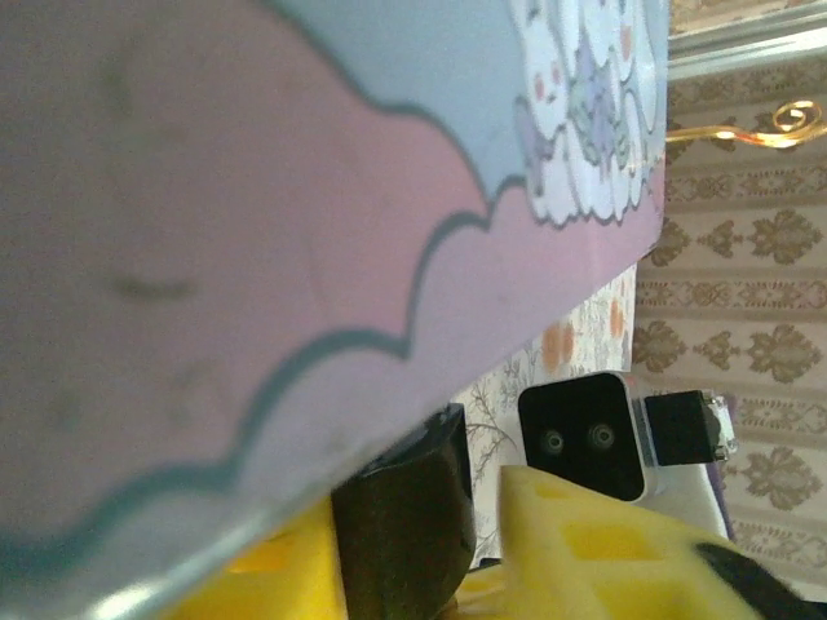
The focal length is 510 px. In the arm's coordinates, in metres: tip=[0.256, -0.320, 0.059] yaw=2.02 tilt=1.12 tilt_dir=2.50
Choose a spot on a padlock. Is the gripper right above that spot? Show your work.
Padlock: pixel (403, 518)
Spot straight below the gripper: (427, 494)
Error right in the image ≈ -0.016 m
Error up in the image ≈ 0.003 m
Image right, in the arm's axes = (cos(yaw), sin(yaw)) = (cos(2.02), sin(2.02)) = (-0.434, 0.901)
Image up, in the arm's axes = (-sin(yaw), cos(yaw)) = (-0.901, -0.434)
Move = error right × image right + error up × image up = -0.016 × (-0.434, 0.901) + 0.003 × (-0.901, -0.434) = (0.004, -0.016) m
New position = tip + move = (0.256, -0.320) + (0.004, -0.016) = (0.260, -0.336) m
Distance to move = √(0.004² + (-0.016)²) = 0.016 m
Lined up (within 0.02 m)? 0.016 < 0.02, so yes
